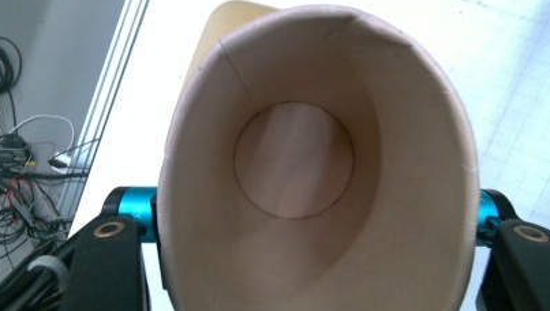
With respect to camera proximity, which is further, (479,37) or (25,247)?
(25,247)

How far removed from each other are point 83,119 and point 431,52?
48.42 inches

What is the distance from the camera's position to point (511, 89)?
33.7 centimetres

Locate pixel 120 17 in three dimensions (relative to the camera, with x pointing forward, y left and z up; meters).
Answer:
(1.113, 0.589, 0.529)

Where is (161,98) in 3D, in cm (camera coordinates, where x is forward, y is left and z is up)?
(40.4, 15.6, 7.8)

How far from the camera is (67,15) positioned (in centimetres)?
114.4

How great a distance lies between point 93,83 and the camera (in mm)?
1137

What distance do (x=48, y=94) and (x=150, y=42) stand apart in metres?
1.060

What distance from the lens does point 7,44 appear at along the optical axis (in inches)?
46.60

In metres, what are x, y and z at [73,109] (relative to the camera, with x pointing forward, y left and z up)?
(1.152, 0.800, 0.181)

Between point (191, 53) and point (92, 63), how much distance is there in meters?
0.979

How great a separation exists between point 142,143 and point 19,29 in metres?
1.247

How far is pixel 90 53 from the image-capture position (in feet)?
3.724

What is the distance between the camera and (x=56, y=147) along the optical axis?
3.817 ft

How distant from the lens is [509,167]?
339 millimetres

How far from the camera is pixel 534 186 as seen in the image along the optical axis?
0.337 m

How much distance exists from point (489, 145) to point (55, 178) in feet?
4.539

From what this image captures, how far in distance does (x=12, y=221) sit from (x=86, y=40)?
0.782 m

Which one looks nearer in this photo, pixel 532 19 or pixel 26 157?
pixel 532 19

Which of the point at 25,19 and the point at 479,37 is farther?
the point at 25,19

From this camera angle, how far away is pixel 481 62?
1.117 ft
